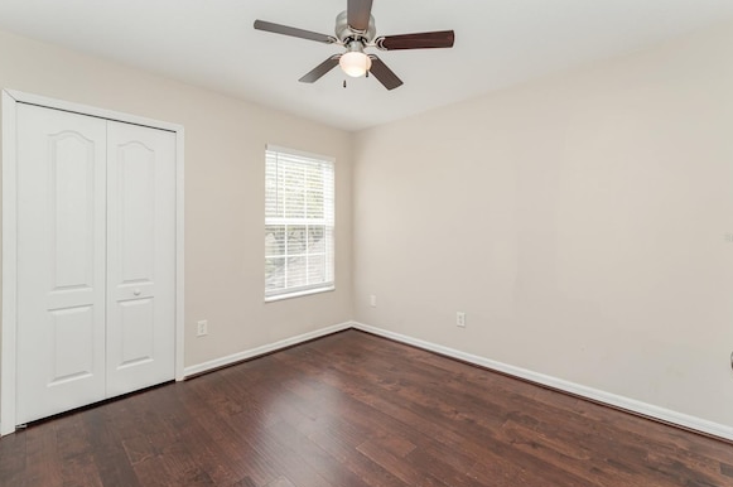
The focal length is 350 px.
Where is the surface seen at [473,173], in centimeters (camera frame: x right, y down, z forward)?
(99, -65, 321)

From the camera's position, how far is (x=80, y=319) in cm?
244

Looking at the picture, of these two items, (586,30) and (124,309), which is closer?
(586,30)

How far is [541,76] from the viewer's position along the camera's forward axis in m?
2.73

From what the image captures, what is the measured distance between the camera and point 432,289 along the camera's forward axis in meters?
3.57

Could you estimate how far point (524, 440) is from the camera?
2.08m

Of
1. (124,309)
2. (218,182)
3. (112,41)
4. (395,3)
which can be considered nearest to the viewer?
(395,3)

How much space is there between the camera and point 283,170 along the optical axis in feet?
12.0

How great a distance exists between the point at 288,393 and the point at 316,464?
2.83 ft

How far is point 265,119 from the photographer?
3.44 m

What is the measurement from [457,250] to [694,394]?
6.11 ft

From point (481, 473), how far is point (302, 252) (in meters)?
2.70

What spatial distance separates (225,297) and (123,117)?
5.39 ft

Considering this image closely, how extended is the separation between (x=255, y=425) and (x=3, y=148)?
2312mm

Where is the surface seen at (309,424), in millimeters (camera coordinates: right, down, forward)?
(-367, 1167, 2270)

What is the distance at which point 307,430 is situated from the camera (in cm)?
220

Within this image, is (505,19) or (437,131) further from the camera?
(437,131)

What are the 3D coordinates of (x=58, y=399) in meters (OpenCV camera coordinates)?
(-2.08, 1.05, 2.37)

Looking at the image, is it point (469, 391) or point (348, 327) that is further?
point (348, 327)

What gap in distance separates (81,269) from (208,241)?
90 centimetres

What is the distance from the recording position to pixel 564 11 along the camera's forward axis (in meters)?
1.93

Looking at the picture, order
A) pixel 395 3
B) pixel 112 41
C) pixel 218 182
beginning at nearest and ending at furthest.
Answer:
pixel 395 3 → pixel 112 41 → pixel 218 182

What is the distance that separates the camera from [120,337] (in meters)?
2.63
